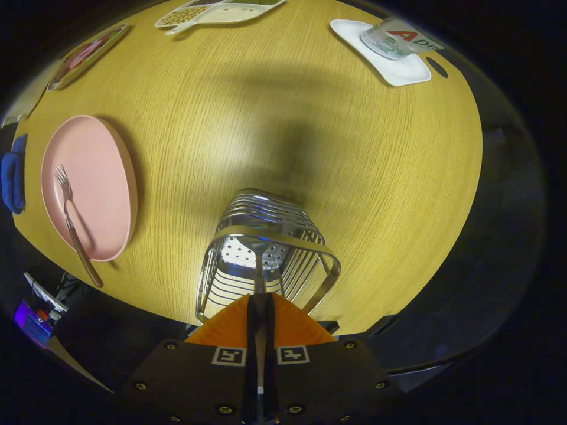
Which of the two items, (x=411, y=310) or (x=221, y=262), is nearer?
(x=221, y=262)

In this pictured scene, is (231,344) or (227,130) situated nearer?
(231,344)

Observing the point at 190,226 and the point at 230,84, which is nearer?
the point at 230,84

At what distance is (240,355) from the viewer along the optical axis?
5.7 cm

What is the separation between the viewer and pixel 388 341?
11.20 inches

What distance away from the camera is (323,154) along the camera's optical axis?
17.7cm

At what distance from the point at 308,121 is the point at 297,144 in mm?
29

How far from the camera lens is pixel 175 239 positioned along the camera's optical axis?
0.625 ft

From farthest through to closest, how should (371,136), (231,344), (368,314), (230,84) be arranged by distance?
(368,314)
(371,136)
(230,84)
(231,344)

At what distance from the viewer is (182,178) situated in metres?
0.170

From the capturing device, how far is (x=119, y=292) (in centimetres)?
21.4

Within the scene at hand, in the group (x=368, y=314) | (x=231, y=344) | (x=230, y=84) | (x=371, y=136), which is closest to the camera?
(x=231, y=344)

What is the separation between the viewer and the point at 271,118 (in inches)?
6.32

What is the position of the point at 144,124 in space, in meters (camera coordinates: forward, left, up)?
(0.143, 0.140, 0.109)

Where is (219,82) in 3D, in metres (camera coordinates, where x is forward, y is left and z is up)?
(0.140, 0.057, 0.147)

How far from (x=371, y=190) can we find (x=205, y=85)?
21.1 centimetres

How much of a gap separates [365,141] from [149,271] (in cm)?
31.7

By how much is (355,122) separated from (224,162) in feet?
0.455

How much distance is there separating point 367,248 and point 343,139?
14.5 centimetres

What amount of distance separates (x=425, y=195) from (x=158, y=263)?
357 millimetres

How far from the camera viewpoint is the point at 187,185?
0.567ft

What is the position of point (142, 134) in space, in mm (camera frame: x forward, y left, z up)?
(147, 144, 98)

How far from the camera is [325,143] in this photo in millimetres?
173
